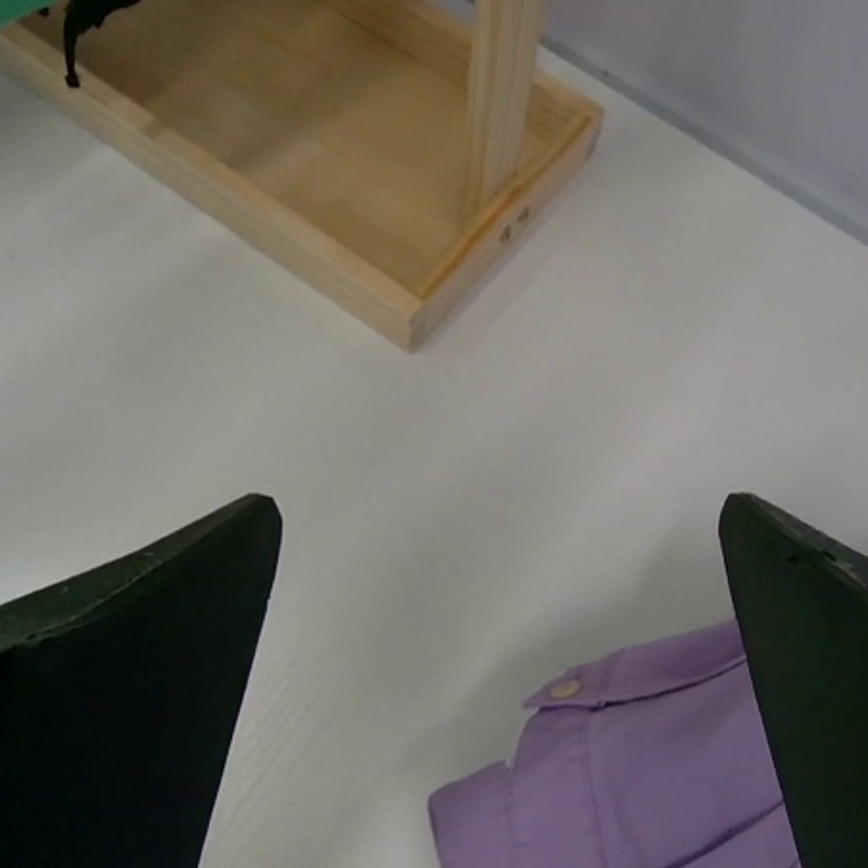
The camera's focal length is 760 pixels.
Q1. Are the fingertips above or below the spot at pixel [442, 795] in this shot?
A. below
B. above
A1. B.

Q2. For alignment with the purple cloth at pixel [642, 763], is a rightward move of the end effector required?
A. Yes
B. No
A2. A.

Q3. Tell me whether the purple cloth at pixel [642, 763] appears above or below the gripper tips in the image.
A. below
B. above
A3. A.

